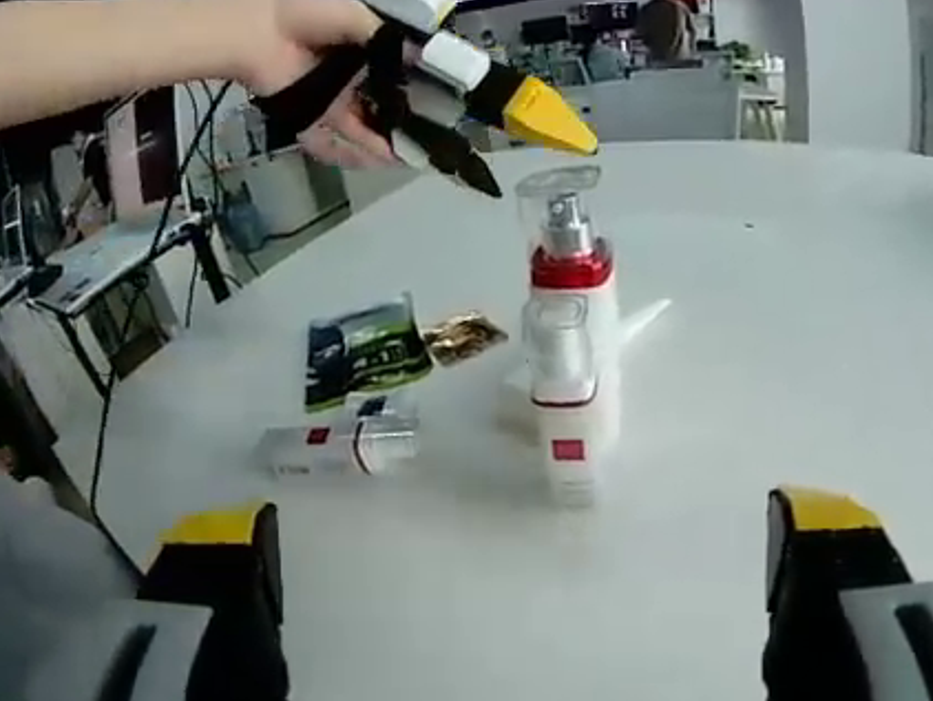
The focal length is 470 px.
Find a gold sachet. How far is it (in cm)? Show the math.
Position in the image: (467, 339)
Edges: (427, 350), (495, 325)
Span in the image = √((495 - 427)² + (350 - 325)²) = 72 px
Real span ≈ 6.5 cm
Depth = focal length × real span / span in the image = 470 × 6.5 / 72 = 42.4 cm
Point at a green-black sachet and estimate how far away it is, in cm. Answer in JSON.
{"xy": [368, 354], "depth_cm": 40.7}
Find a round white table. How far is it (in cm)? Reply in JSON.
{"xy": [878, 365], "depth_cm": 27.6}
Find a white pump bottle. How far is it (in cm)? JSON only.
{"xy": [569, 286], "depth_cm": 21.3}
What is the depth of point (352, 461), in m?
0.27
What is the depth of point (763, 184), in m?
0.67
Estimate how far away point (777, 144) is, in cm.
90.7
